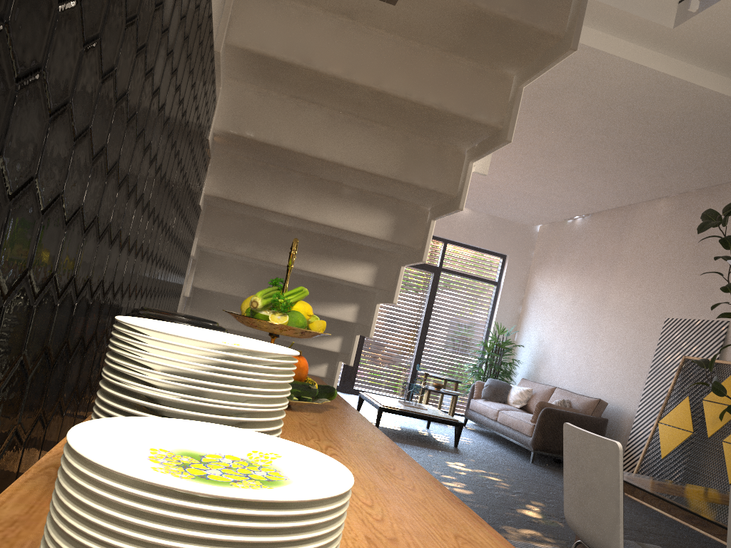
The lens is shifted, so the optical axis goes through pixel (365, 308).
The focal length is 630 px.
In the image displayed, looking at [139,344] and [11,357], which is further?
[139,344]

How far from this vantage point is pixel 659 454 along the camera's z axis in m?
6.77

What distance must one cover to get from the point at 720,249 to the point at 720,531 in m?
5.34

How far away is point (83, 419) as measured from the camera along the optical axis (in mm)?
962

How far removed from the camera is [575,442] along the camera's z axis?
2.62 m

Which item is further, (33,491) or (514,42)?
(514,42)

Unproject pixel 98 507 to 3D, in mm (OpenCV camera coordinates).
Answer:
(-168, 125, 398)

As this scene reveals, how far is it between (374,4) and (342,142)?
0.51 m

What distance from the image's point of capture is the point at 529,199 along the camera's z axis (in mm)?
8980

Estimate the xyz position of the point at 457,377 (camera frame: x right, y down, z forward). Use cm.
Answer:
(159, 120, 1098)

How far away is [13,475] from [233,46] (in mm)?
1456

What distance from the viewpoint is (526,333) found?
10644 millimetres

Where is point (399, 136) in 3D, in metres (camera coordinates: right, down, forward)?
(0.12, -0.59, 2.17)

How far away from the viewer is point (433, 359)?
1088cm

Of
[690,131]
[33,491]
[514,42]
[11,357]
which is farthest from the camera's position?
[690,131]

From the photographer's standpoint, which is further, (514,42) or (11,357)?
(514,42)

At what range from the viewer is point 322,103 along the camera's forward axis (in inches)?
82.0

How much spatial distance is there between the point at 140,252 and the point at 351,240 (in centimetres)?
158

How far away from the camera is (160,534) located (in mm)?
405

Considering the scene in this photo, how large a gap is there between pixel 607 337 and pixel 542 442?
75.0 inches

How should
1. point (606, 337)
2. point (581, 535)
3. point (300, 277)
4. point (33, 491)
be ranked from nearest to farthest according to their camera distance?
point (33, 491) < point (581, 535) < point (300, 277) < point (606, 337)

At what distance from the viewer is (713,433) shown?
6.05 metres

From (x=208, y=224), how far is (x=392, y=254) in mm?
797
